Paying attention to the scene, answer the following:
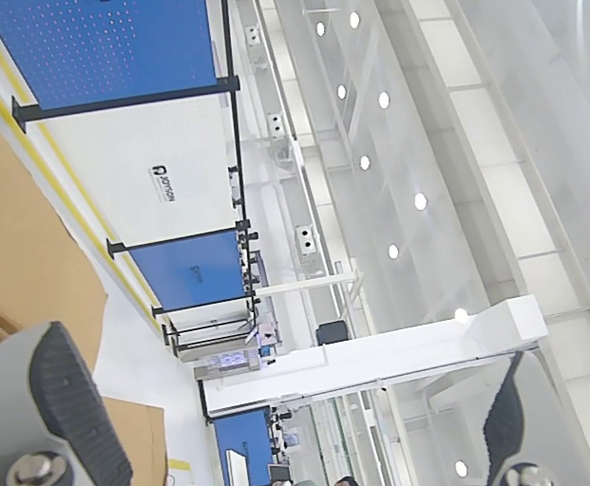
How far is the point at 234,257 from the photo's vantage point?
4.073 metres

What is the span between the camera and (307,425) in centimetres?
716.3

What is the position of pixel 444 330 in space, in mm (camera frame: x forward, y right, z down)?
(5709, 1911, 1108)

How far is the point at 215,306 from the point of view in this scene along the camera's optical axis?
467.1cm

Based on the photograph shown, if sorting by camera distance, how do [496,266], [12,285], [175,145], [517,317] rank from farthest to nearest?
[496,266]
[517,317]
[175,145]
[12,285]

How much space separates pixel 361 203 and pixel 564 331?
159.37 inches

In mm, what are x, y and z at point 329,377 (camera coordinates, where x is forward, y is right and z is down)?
(5730, 455, 1732)

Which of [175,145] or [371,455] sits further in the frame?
[371,455]

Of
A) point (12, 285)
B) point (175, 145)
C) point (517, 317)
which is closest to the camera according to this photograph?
point (12, 285)

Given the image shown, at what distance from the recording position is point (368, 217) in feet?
25.969

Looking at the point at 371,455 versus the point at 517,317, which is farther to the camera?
the point at 371,455

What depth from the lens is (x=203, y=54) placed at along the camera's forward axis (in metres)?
2.449

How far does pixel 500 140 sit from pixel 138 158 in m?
4.531

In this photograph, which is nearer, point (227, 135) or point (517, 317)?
point (227, 135)

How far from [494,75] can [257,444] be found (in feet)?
18.494

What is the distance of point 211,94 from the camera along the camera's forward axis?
264.9 cm

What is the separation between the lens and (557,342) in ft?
15.343

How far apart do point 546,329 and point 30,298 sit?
5.300 m

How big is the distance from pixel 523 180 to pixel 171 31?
15.168ft

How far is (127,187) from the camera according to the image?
10.156 ft

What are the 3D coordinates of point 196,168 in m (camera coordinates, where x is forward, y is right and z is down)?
(3.088, -0.639, -0.477)

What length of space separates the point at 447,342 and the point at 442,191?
209.9cm

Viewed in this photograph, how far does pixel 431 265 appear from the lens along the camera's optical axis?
21.647 feet
